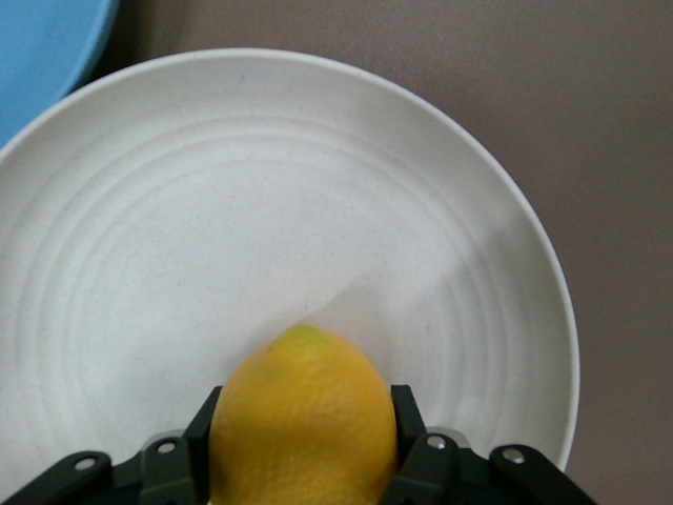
### What distance is the lemon at pixel 303,421 from the camera at?
4.3 inches

### Find the depth of pixel 18,365.
5.7 inches

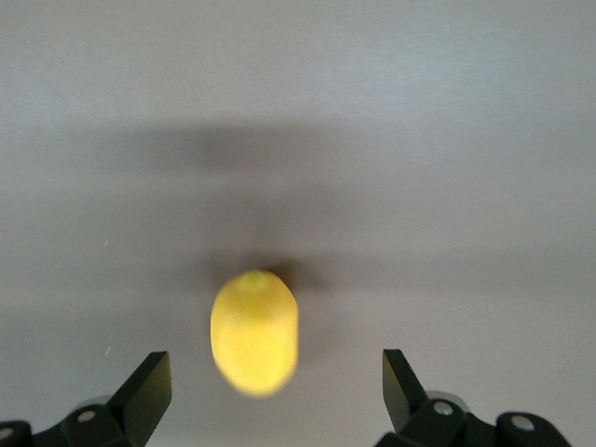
### What distance is the lemon at pixel 277,364 from the camera at?
9.3 inches

### Find the depth of pixel 60,164.
10.1 inches

